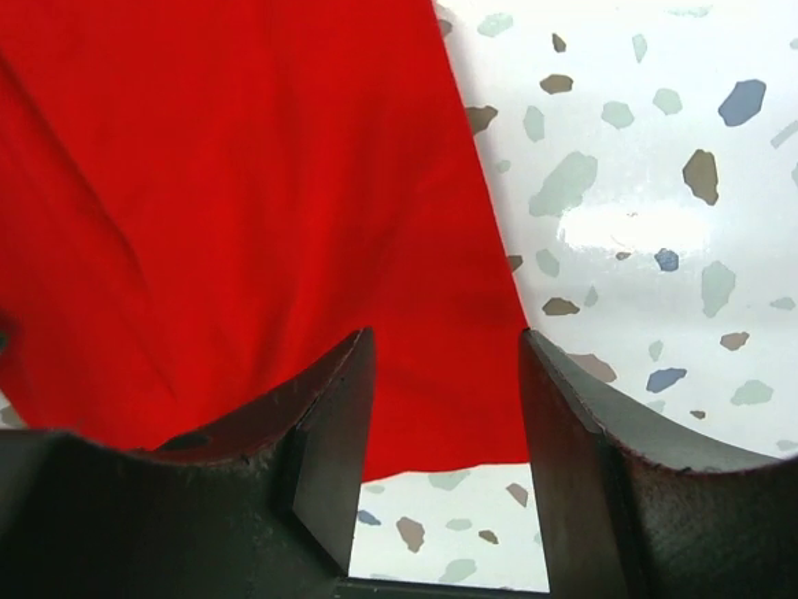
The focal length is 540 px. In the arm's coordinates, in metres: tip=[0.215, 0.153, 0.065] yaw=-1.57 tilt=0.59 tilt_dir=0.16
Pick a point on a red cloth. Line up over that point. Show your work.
Red cloth: pixel (242, 181)
Spot straight below the gripper: (459, 290)
Offset right in the image ≈ -0.078 m
Offset up in the image ≈ 0.037 m
Image right, in the arm's axes = (cos(yaw), sin(yaw)) = (cos(-1.57), sin(-1.57)) = (0.001, -1.000)
Image up, in the arm's axes = (-sin(yaw), cos(yaw)) = (1.000, 0.001)
Move = offset right * image right + offset up * image up = -0.078 * (0.001, -1.000) + 0.037 * (1.000, 0.001) = (0.037, 0.078) m
Goal = tip + move = (0.215, 0.153) + (0.037, 0.078) = (0.252, 0.231) m
Distance to move = sqrt(0.037^2 + 0.078^2) = 0.086 m
Lined up before moving (within 0.02 m)? 0.086 >= 0.02, so no
